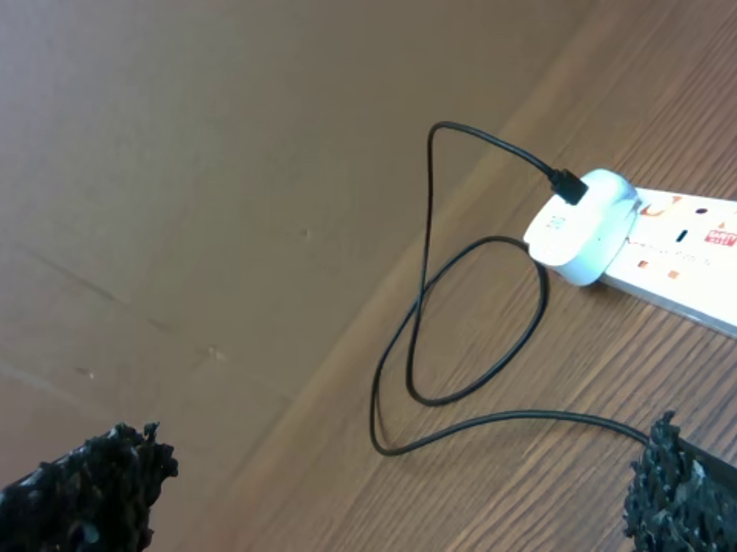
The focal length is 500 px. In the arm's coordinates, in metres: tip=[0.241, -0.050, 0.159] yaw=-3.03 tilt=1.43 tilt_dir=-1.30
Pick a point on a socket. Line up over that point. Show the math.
Socket: pixel (713, 253)
Spot straight below the gripper: below the picture
Error right in the picture: about 0.060 m
Error up in the picture: about 0.149 m
Picture right, in the arm's axes = (cos(yaw), sin(yaw)) = (cos(-3.03), sin(-3.03)) = (-0.994, -0.111)
Picture up, in the arm's axes = (-sin(yaw), cos(yaw)) = (0.111, -0.994)
Move = error right * picture right + error up * picture up = 0.060 * (-0.994, -0.111) + 0.149 * (0.111, -0.994) = (-0.043, -0.155) m
Goal = tip + move = (0.241, -0.050) + (-0.043, -0.155) = (0.198, -0.205) m
Distance to move = sqrt((-0.043)^2 + (-0.155)^2) = 0.161 m
Lined up to begin with (within 0.02 m)? 0.161 >= 0.02, so no
